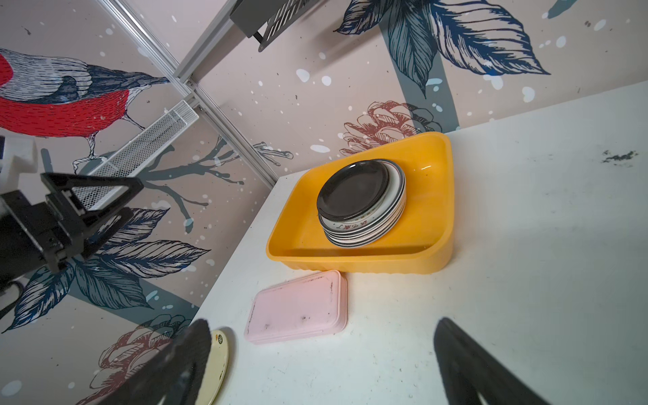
will need to grip the flat pink box, how wide is it
9.5 cm
Give the depth of the flat pink box relative to the camera.
37.9 cm
How far does the cream plate lie from the point of view of this shot?
43.4 cm
